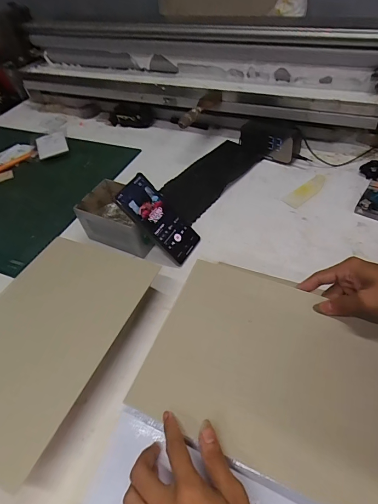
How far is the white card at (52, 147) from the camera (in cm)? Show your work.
Edges: (36, 149), (66, 140)
Real size parallel to the image plane ≈ 8.9 cm
Size in pixels = √((66 − 36)² + (149 − 140)²) = 31 px
Focal length ≈ 320 px
Depth = focal length × real size / size in pixels = 320 × 8.9 / 31 = 91.9 cm
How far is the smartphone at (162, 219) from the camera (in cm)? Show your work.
Edges: (125, 185), (192, 252)
Real size parallel to the image plane ≈ 16.9 cm
Size in pixels = √((192 − 125)² + (252 − 185)²) = 95 px
Depth = focal length × real size / size in pixels = 320 × 16.9 / 95 = 56.9 cm
